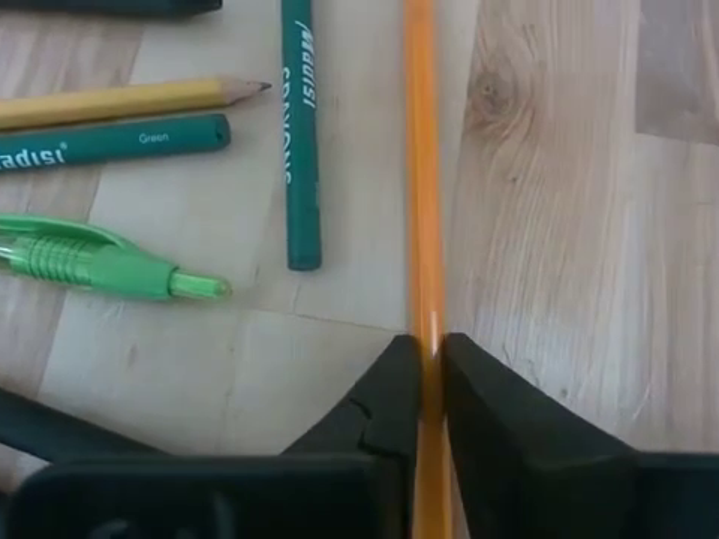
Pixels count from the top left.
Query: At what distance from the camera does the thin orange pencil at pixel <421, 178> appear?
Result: Approximately 4.6 in.
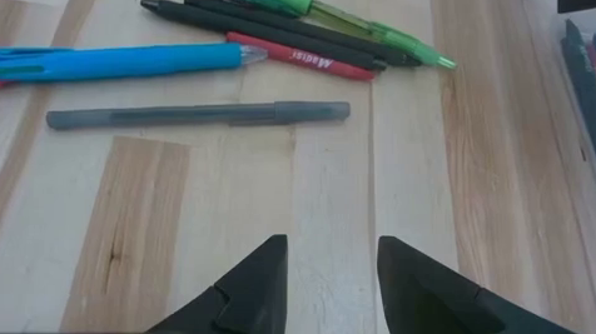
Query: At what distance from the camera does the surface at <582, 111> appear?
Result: Approximately 10.4 in.
